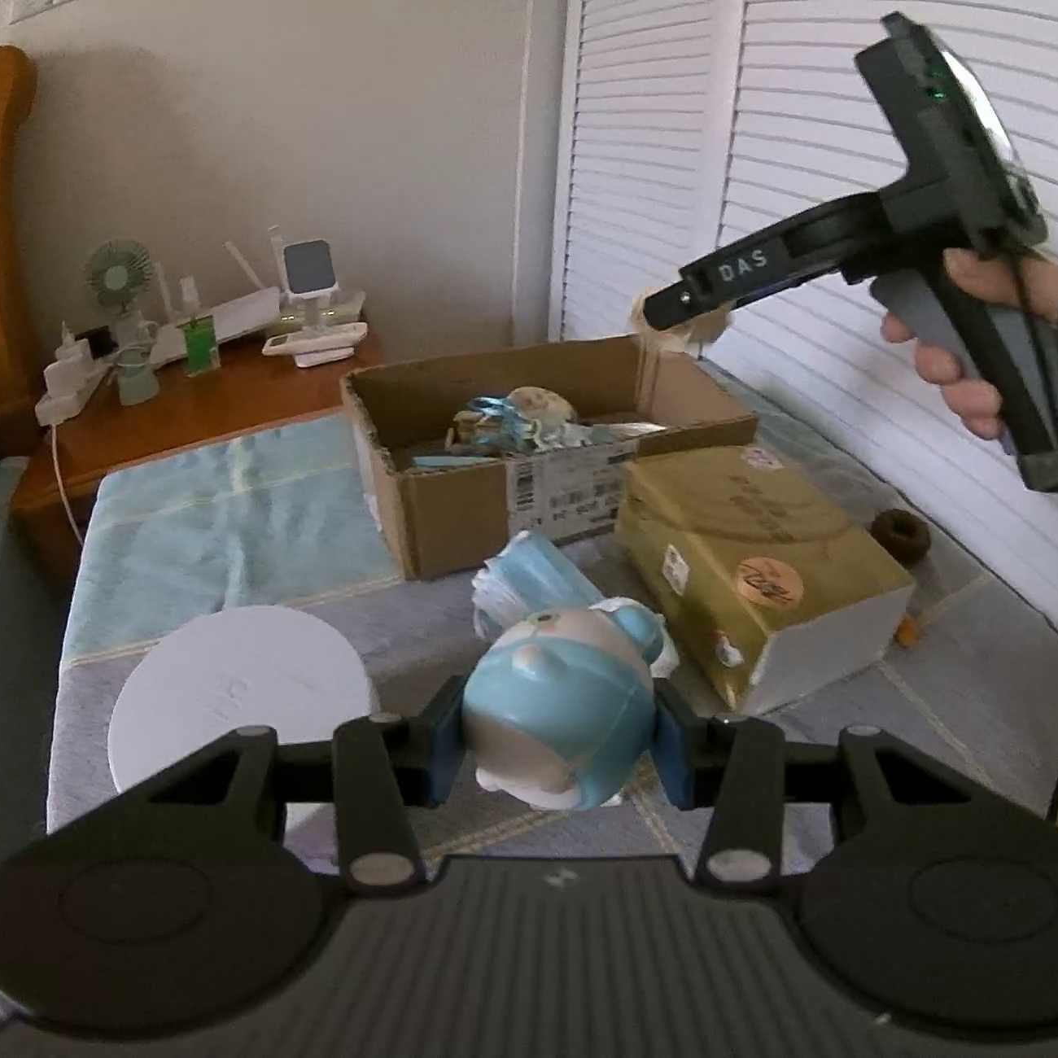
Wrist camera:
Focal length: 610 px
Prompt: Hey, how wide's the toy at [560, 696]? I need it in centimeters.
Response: Best guess: 4.1cm.

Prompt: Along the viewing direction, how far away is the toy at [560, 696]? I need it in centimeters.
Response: Maybe 12.1cm.

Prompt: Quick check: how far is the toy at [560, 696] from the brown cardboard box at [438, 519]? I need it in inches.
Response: 7.4in

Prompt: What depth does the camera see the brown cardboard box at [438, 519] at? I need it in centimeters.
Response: Depth: 29.4cm.

